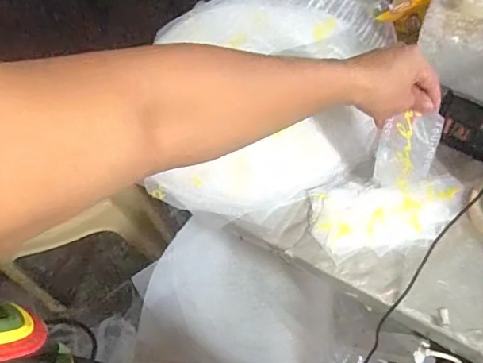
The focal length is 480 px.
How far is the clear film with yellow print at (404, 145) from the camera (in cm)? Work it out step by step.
Edge pixels: (407, 112), (407, 186)
True size ≈ 8.9 cm
Size in pixels = 186 − 112 = 74 px
Distance = focal length × true size ÷ size in pixels = 480 × 8.9 ÷ 74 = 57.7 cm
